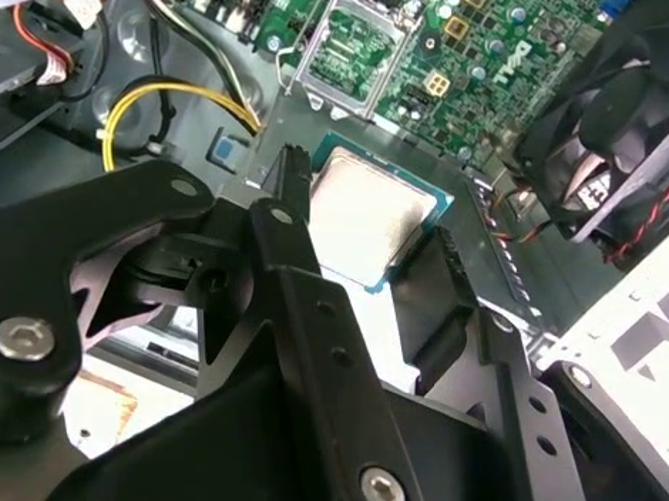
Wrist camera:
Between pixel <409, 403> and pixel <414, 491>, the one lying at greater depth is pixel <409, 403>.
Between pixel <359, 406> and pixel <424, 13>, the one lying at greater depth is pixel <424, 13>.
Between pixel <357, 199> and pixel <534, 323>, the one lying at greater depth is pixel <534, 323>.
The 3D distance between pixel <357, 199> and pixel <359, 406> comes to eight centimetres.
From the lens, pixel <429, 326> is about thirteen centimetres away.
